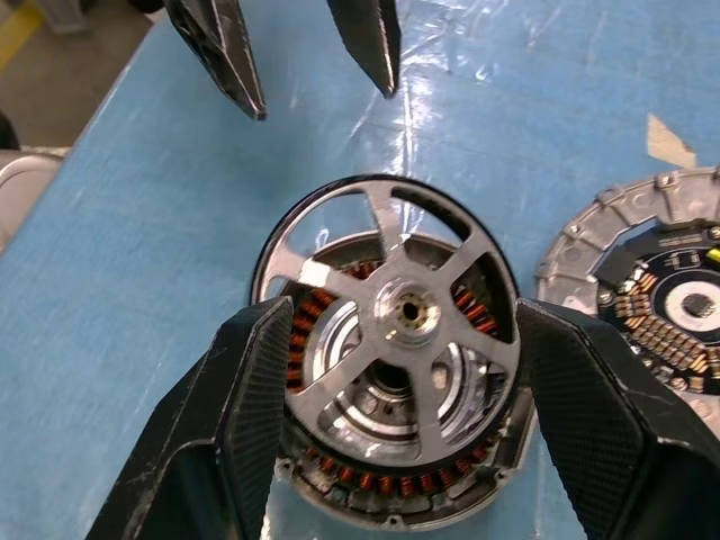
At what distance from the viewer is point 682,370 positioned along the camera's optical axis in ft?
0.425

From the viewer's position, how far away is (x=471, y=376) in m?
0.137

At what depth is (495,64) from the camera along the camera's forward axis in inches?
10.26

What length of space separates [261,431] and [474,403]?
0.265ft

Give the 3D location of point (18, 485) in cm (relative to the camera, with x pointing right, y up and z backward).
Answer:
(-12.4, -7.8, -16.0)

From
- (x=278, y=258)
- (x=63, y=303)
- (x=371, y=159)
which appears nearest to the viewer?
(x=278, y=258)

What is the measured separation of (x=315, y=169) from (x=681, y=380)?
6.68 inches

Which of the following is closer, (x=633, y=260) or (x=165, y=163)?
(x=633, y=260)

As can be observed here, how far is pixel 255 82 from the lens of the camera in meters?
0.123

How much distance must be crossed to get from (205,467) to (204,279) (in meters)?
0.145

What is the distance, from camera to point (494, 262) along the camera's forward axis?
0.144 m

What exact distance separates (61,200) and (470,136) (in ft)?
0.676

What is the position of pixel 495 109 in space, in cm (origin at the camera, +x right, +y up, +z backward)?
(7.7, 9.1, -24.7)

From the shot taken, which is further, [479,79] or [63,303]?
[479,79]

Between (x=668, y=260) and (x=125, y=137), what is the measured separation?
0.241m

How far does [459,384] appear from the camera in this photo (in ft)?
0.446

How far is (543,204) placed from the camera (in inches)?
8.78

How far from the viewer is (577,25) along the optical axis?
0.919 feet

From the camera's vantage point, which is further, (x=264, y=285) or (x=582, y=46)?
(x=582, y=46)

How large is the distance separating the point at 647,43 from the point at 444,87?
0.470ft

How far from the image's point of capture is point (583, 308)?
0.143 meters

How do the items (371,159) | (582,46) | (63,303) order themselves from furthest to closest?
1. (582,46)
2. (371,159)
3. (63,303)

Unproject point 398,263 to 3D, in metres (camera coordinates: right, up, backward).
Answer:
(0.012, 0.002, -0.132)
